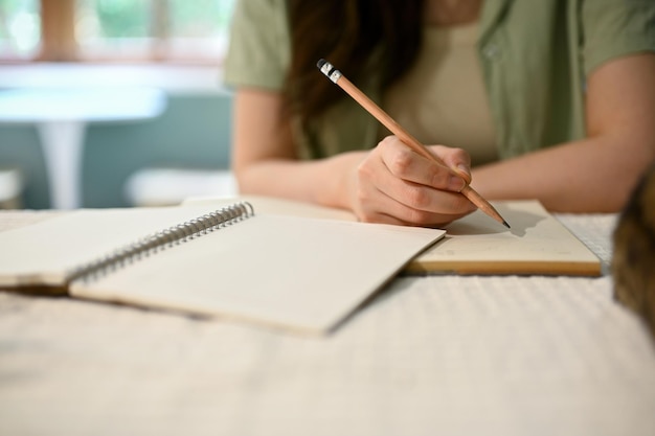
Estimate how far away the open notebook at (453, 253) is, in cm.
51.6
